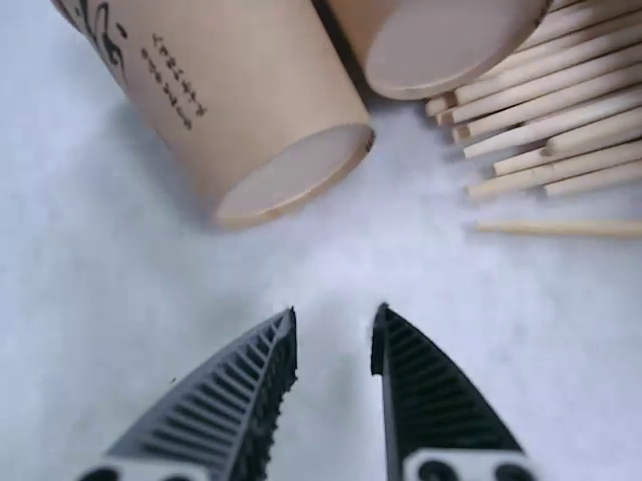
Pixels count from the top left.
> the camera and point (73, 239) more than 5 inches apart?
Yes.
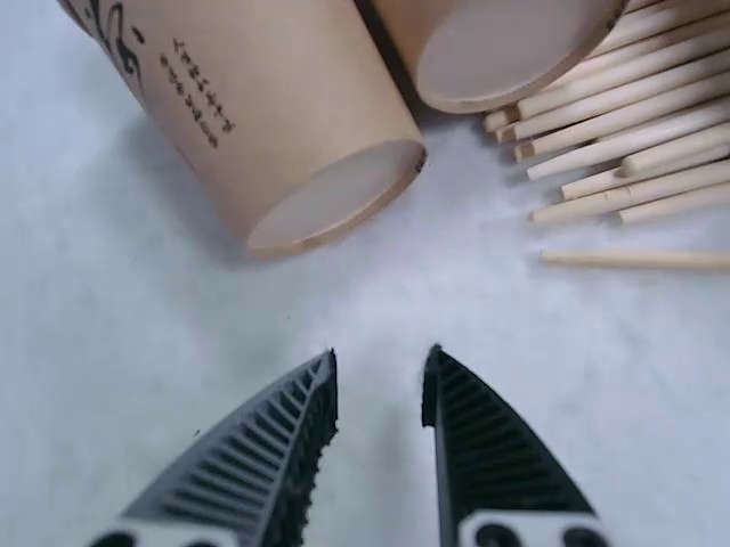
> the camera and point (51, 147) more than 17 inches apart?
No.
